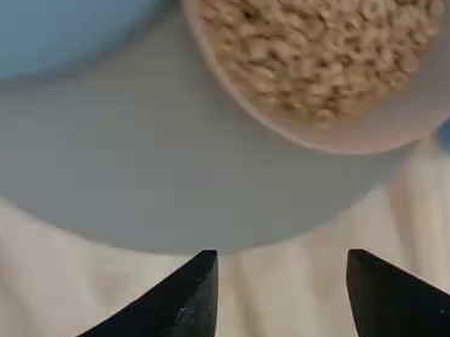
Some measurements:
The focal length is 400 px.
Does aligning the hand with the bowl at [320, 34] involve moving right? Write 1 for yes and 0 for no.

1

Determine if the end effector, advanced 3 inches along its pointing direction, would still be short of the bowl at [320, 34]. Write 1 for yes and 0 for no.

1

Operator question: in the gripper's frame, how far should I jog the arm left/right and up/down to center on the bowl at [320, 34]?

right: 1.0 inches and up: 2.5 inches

